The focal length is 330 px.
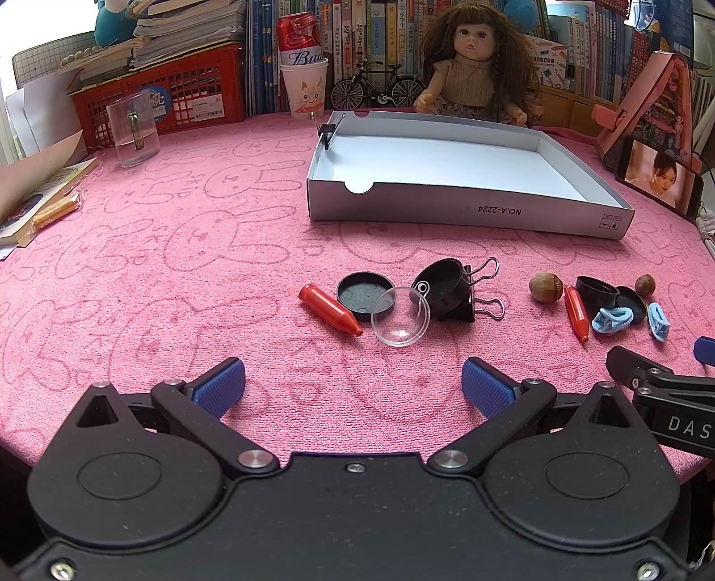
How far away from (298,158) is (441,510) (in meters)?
0.364

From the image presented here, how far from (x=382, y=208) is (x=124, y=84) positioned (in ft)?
1.918

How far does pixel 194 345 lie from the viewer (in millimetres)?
166

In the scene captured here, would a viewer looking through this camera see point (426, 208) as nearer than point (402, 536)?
No

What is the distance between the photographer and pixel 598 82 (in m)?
0.477

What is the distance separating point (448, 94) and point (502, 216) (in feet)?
1.107

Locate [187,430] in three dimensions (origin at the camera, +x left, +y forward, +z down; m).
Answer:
(0.041, 0.067, 0.036)

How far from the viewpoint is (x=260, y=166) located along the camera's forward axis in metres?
0.342

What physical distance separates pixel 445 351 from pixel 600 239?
8.52 inches

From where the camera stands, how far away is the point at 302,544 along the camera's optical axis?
3.9 cm

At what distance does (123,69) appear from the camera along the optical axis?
0.408 meters

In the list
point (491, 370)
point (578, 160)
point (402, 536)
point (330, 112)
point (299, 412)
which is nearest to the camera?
point (402, 536)

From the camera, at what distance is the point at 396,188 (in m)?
0.231

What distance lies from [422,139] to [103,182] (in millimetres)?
447

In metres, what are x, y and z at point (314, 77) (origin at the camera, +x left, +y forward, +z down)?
(0.063, 0.442, -0.315)

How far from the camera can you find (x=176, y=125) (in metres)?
0.507

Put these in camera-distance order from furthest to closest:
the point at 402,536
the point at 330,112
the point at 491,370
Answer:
1. the point at 330,112
2. the point at 491,370
3. the point at 402,536

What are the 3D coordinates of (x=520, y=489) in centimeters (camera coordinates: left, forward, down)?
(-3.0, 4.6, 3.8)

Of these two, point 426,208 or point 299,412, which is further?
point 426,208

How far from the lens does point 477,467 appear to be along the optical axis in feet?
0.188

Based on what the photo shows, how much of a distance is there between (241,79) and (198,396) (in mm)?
574

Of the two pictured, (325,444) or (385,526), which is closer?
(385,526)

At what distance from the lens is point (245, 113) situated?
52.9 cm
